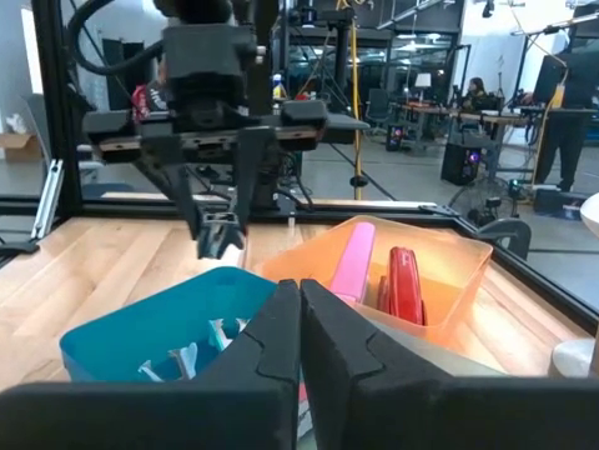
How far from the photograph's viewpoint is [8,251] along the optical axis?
1.832 feet

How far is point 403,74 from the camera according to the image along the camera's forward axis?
181.58 inches

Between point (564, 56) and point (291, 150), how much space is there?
4115mm

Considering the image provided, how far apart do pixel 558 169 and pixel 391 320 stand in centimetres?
403.7

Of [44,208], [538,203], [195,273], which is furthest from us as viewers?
[538,203]

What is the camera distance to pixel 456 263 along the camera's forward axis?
21.69 inches

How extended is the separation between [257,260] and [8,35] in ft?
14.60

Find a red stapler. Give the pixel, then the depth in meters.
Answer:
(403, 286), 0.465 meters

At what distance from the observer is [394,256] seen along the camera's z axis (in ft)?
1.73

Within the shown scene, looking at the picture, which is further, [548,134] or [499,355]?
[548,134]

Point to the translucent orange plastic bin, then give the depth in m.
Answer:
(453, 270), 0.554 m

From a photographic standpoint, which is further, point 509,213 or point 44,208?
point 509,213

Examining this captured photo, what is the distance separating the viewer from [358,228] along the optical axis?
585 millimetres

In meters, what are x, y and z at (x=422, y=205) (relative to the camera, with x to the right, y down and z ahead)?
(0.253, -0.040, 0.869)

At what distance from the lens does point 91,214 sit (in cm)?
73.9

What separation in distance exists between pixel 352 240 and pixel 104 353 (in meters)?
0.33

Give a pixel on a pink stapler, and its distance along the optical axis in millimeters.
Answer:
(351, 270), 471 millimeters

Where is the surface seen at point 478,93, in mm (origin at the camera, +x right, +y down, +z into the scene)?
(1761, -1304, 4173)

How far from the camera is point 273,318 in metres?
0.08

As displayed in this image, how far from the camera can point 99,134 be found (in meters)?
0.28
